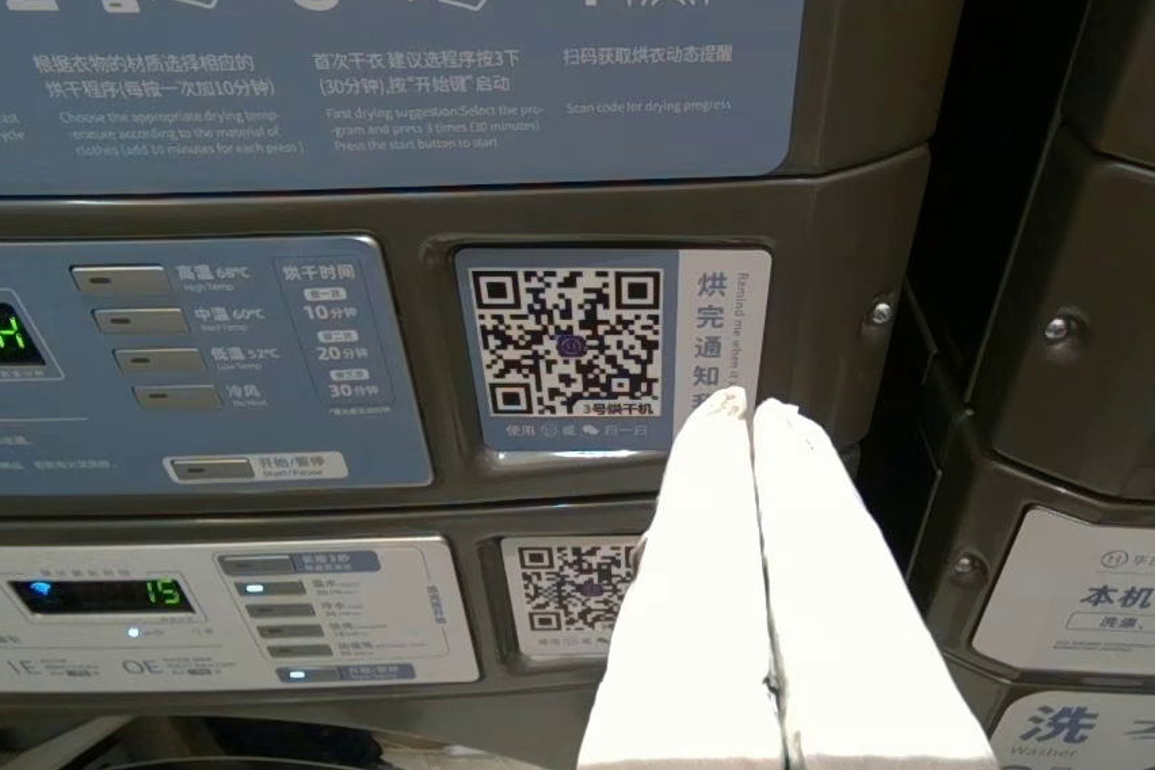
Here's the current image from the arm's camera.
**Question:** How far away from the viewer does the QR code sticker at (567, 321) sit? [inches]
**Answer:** roughly 11.6 in

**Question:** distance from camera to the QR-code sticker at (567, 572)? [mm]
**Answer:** roughly 385 mm

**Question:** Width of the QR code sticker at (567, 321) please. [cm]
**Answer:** roughly 6.1 cm

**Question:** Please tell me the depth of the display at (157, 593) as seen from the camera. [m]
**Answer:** roughly 0.376 m

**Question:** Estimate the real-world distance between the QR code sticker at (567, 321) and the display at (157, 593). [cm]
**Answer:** roughly 22.4 cm

